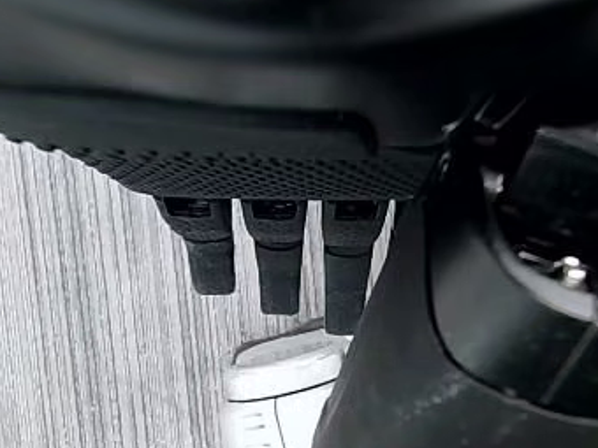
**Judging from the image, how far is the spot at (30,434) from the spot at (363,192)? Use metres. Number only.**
0.615

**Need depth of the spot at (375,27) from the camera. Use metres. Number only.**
0.051

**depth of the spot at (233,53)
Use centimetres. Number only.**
5.4

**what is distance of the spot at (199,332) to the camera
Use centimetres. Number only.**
59.7

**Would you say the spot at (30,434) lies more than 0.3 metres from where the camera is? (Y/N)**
Y.

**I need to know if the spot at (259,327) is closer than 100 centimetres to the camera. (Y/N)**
Y.

